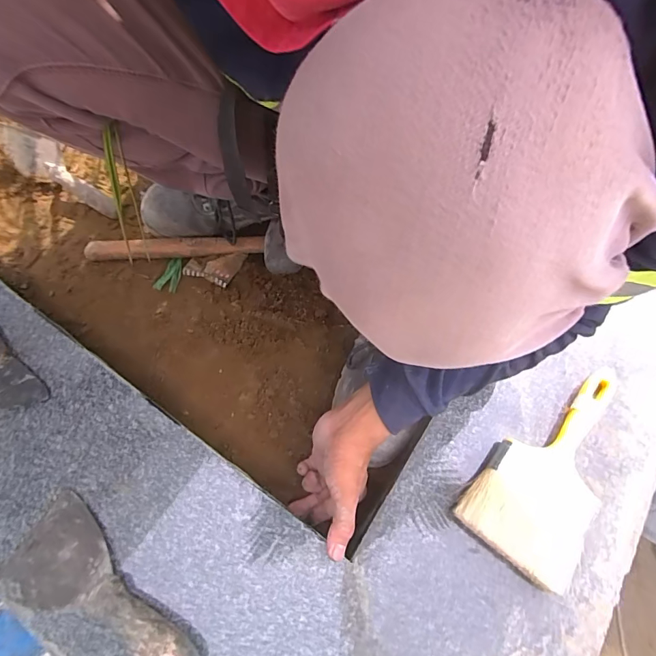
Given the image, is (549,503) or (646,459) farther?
(646,459)

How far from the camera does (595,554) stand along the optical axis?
0.374m

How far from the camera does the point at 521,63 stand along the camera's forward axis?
97 mm

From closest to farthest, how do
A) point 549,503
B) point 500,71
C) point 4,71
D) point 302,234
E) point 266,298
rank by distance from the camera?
point 500,71, point 302,234, point 4,71, point 549,503, point 266,298

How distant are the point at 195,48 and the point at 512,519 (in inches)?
18.38

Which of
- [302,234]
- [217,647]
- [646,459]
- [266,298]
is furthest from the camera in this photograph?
[266,298]

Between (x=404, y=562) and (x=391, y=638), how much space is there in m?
0.061

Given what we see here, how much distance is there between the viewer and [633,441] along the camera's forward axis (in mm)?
422

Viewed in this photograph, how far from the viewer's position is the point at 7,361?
0.427m

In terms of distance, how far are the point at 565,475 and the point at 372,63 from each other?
414 mm

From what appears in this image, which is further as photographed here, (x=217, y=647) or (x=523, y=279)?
(x=217, y=647)

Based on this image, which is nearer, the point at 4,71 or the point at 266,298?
the point at 4,71

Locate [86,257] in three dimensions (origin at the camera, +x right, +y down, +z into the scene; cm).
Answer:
(-37.2, -10.8, 59.8)

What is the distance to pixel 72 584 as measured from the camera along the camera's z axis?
1.107ft

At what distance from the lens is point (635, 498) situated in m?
0.395

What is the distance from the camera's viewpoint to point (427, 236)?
0.108 metres

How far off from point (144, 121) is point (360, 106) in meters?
0.282

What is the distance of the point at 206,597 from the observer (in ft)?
1.131

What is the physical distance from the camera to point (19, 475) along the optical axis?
383 millimetres

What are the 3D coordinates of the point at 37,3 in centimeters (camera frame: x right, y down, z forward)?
(-17.1, -19.0, 23.2)

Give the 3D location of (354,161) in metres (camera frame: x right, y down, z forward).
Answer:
(0.007, -0.043, 0.105)

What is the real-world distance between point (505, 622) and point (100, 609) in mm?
354

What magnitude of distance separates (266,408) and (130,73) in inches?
14.44
